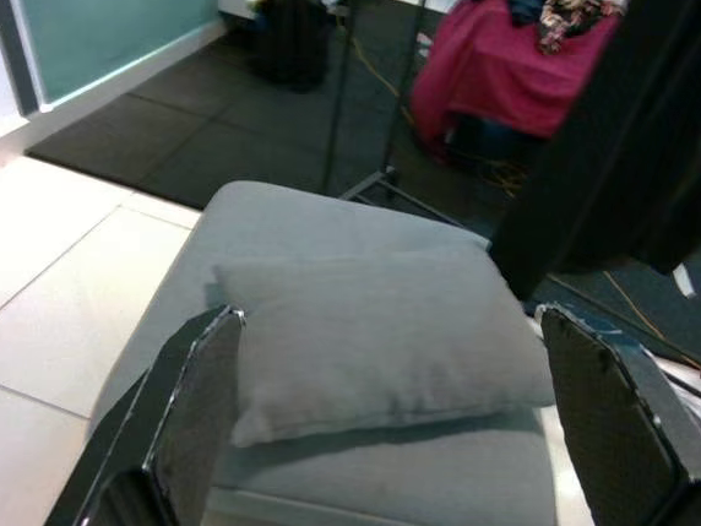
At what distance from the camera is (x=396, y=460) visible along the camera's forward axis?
0.544 metres

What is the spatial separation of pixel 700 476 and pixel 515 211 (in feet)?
2.219

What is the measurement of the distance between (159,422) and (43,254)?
49.44 inches

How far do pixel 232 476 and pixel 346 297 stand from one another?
0.743ft

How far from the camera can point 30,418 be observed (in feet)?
2.877

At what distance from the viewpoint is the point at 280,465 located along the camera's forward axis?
1.739 feet

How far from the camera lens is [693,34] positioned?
0.511m

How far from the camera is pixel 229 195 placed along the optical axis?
891 mm

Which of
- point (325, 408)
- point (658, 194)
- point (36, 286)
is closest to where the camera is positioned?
point (325, 408)

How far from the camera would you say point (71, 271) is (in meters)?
1.120

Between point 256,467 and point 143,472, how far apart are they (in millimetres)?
502

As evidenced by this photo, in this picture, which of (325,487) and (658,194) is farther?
(658,194)

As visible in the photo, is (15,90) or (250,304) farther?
(15,90)

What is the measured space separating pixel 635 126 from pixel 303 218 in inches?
20.06

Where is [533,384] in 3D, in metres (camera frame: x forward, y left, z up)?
(0.569, -0.210, -0.139)

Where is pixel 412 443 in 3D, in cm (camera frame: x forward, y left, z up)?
(56.2, -7.0, -20.3)

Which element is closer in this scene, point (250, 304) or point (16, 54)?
point (250, 304)

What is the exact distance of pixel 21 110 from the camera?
131.9cm

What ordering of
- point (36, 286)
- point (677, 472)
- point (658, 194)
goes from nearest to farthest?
point (677, 472) < point (658, 194) < point (36, 286)

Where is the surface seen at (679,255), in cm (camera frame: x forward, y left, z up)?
(75.8, -50.4, 1.1)

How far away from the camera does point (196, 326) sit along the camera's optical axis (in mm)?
93

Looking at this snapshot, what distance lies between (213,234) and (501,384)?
495mm

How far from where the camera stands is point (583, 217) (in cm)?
65.9
